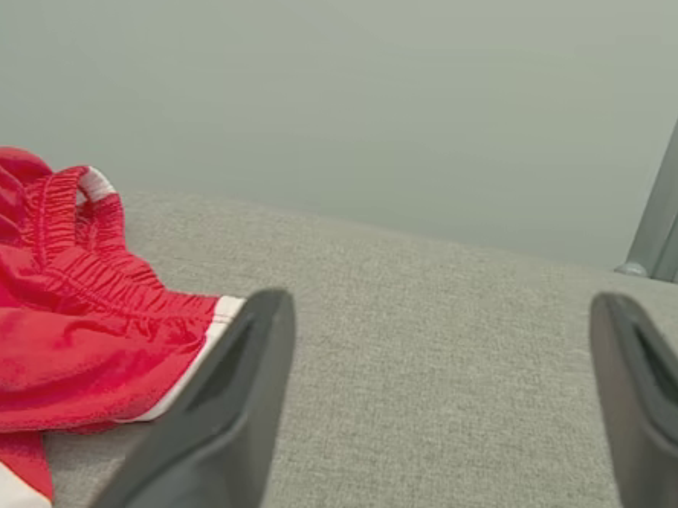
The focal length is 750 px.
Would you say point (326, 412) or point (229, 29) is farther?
point (229, 29)

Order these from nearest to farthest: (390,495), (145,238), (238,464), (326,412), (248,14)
(238,464), (390,495), (326,412), (145,238), (248,14)

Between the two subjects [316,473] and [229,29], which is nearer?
[316,473]

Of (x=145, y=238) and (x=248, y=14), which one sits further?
(x=248, y=14)

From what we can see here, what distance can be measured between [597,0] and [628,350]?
0.641 metres

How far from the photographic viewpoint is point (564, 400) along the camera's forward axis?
1.045 ft

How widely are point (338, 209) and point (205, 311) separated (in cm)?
48.3

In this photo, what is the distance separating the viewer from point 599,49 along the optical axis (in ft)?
2.192

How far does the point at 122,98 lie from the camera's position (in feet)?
2.507

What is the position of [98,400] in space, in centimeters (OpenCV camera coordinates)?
(-8.1, 5.0, 26.0)

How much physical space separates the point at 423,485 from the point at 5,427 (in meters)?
0.141

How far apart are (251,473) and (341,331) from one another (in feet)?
0.856

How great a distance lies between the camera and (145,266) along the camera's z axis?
0.351 m

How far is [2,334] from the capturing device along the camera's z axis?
0.261 metres

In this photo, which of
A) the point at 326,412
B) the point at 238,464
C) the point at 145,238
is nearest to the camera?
the point at 238,464

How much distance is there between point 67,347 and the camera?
0.268 m

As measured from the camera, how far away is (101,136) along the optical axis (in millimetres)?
786

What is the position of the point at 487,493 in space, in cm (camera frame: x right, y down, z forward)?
(5.4, 8.8, 26.6)

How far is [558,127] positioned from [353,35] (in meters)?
0.213

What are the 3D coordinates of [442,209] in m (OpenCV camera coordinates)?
(0.107, -0.046, 0.763)

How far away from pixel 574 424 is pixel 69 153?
2.110 feet

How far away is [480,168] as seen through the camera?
73.7 cm

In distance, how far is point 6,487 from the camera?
240mm
